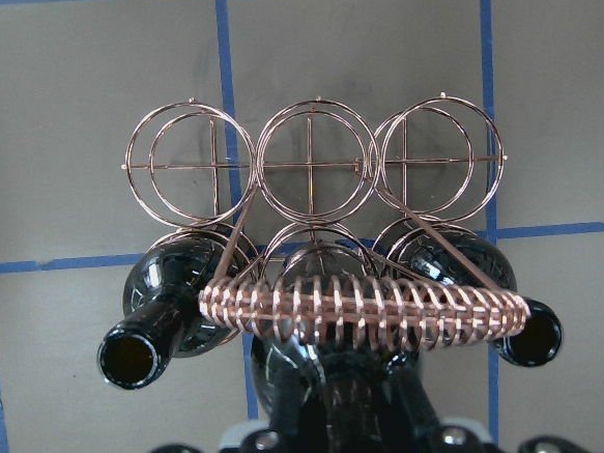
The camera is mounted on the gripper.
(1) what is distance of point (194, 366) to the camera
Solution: 46.8 centimetres.
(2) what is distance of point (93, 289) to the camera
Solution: 45.6 centimetres.
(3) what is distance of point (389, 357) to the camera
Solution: 16.4 centimetres.
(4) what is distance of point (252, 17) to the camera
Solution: 42.4 centimetres.
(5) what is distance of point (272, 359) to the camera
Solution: 18.4 centimetres.
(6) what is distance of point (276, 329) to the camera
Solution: 12.9 centimetres.
